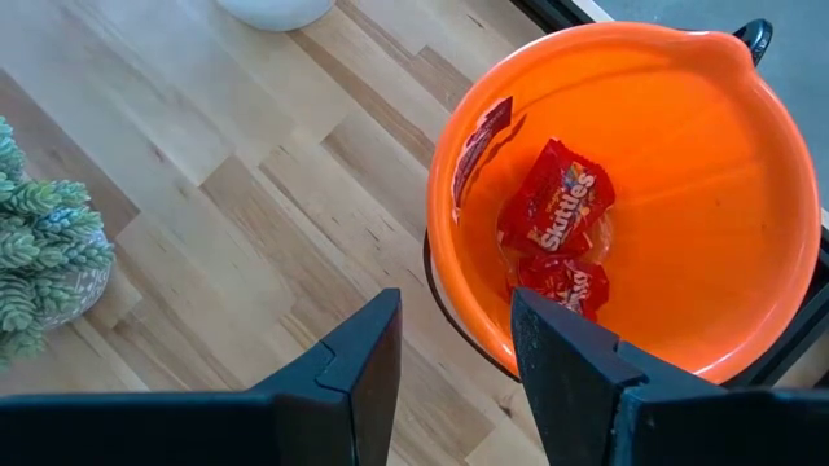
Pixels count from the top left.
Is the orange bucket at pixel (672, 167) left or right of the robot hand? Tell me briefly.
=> Right, as far as I can tell.
